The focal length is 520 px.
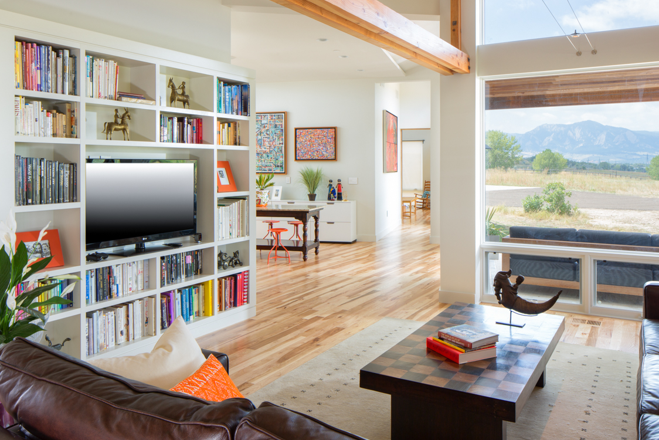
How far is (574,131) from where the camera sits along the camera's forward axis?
15.6ft

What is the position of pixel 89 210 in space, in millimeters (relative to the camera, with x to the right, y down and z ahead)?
(-1561, -61, 3448)

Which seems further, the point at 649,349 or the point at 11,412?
the point at 649,349

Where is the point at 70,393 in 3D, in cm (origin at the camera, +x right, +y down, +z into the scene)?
(-57, 38, 117)

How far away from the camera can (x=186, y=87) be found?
14.2 feet

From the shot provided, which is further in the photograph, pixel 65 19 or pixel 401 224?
pixel 401 224

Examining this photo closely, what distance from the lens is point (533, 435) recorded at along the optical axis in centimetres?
257

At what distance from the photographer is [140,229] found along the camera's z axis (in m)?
3.83

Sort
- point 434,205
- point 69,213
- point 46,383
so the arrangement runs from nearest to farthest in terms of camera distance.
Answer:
1. point 46,383
2. point 69,213
3. point 434,205

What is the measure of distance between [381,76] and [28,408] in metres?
8.20

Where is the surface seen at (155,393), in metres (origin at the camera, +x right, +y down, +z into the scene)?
(-0.38, 0.37, 1.15)

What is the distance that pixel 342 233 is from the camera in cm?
926

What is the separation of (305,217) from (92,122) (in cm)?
423

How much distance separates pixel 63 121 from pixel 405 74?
635 cm

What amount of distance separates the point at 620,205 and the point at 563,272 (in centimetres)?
80

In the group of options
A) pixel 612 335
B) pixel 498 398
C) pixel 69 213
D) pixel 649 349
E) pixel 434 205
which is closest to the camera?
pixel 498 398

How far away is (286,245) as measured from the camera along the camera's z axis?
784 centimetres

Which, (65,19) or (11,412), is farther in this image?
(65,19)

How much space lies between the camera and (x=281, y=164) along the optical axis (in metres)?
9.67

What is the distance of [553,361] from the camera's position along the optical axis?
11.6 feet

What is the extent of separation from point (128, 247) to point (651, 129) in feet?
14.8

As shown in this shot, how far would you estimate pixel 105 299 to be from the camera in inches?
141

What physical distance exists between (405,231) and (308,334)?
7.06 m
